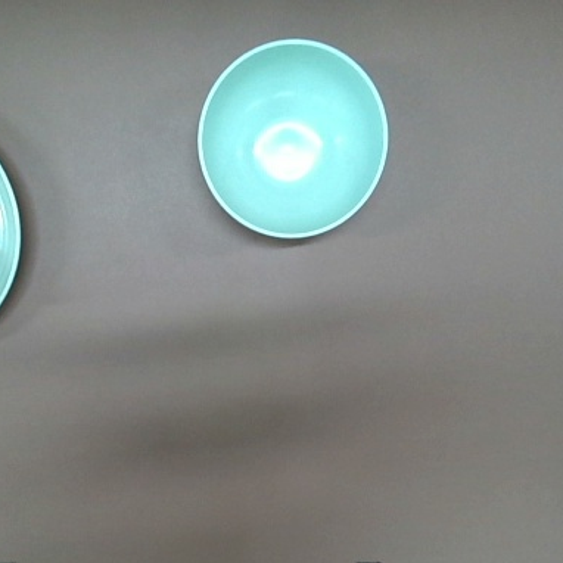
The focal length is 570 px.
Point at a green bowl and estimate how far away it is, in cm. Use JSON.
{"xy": [294, 118], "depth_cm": 44.0}
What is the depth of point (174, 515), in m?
0.520
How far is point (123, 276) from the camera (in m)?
0.476
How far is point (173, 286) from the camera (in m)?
0.478
